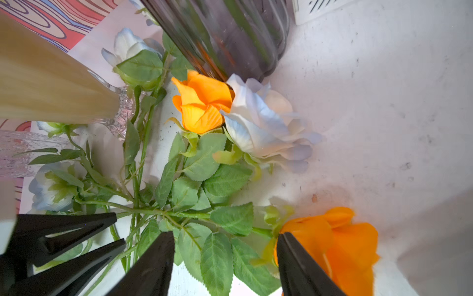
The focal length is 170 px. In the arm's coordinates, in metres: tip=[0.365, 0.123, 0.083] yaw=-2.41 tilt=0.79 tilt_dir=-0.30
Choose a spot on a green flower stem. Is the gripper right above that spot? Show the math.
Green flower stem: at (265, 232)
Where the gripper would land: (256, 223)
Offset right in the image ≈ 0.003 m
Offset up in the image ≈ -0.010 m
Image right, in the arm's axes = (cos(yaw), sin(yaw)) = (cos(-2.41), sin(-2.41)) = (-0.744, -0.668)
Image up, in the arm's axes = (-sin(yaw), cos(yaw)) = (0.668, -0.744)
Move = offset right × image right + offset up × image up = 0.003 × (-0.744, -0.668) + (-0.010) × (0.668, -0.744) = (-0.009, 0.005) m
Target = tip + move = (0.365, 0.123) + (-0.009, 0.005) = (0.356, 0.128) m
Distance to move = √((-0.009)² + 0.005²) = 0.010 m
Lined up (within 0.02 m)? 0.010 < 0.02, so yes
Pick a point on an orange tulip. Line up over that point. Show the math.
Orange tulip: at (204, 98)
Where the gripper would land: (256, 223)
Offset right in the image ≈ -0.042 m
Offset up in the image ≈ 0.103 m
Image right, in the arm's axes = (cos(yaw), sin(yaw)) = (cos(-2.41), sin(-2.41)) = (-0.744, -0.668)
Image up, in the arm's axes = (-sin(yaw), cos(yaw)) = (0.668, -0.744)
Move = offset right × image right + offset up × image up = -0.042 × (-0.744, -0.668) + 0.103 × (0.668, -0.744) = (0.100, -0.049) m
Target = tip + move = (0.365, 0.123) + (0.100, -0.049) = (0.465, 0.074) m
Distance to move = √(0.100² + (-0.049)²) = 0.111 m
Lined up to begin with (within 0.02 m)? 0.111 ≥ 0.02, so no
